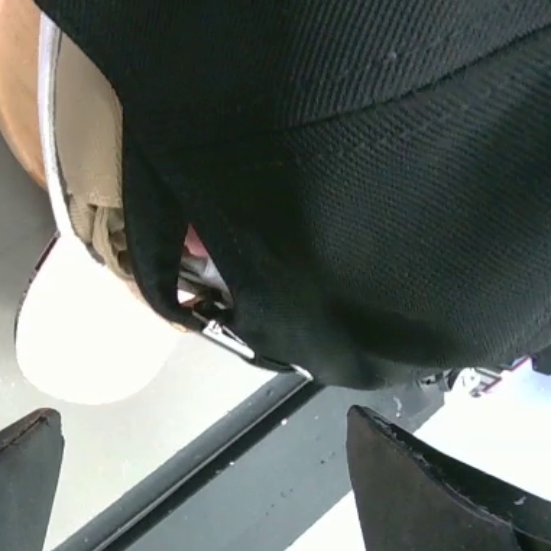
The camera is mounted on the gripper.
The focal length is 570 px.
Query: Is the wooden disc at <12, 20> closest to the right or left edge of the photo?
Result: left
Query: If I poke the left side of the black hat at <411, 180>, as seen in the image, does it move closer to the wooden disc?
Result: no
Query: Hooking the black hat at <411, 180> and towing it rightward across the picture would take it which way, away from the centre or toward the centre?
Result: away from the centre
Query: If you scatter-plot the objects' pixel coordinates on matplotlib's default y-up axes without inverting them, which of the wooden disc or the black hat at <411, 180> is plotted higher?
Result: the black hat
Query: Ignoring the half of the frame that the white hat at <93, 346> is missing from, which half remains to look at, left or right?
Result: left
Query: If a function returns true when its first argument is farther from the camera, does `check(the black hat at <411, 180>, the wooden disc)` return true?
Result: no
